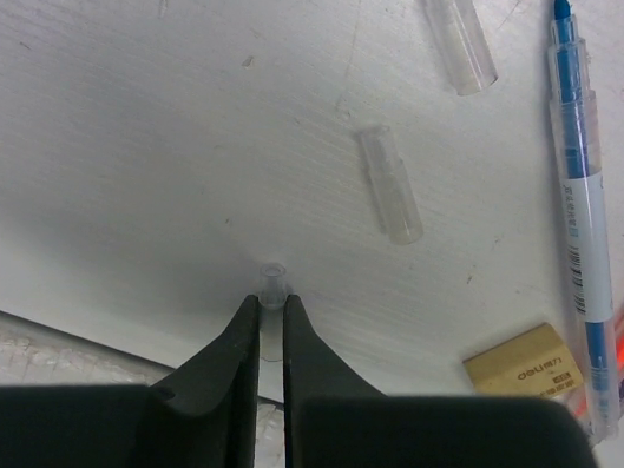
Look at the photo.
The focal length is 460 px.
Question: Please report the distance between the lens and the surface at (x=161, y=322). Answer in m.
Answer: 0.151 m.

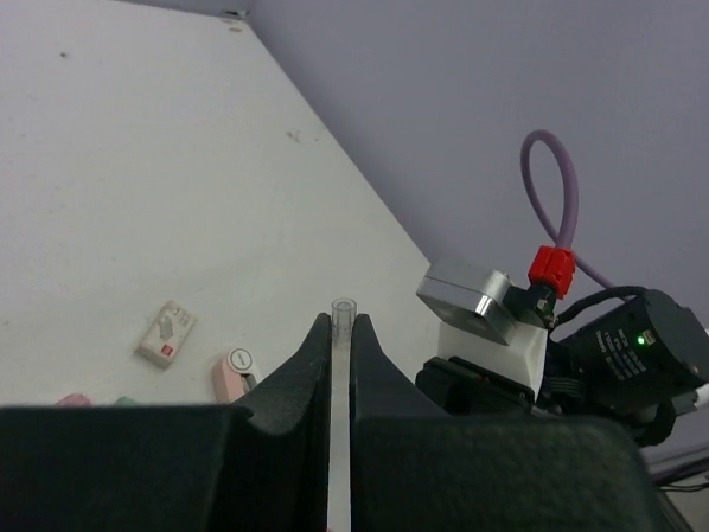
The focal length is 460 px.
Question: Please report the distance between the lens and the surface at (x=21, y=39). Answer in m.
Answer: 0.502 m.

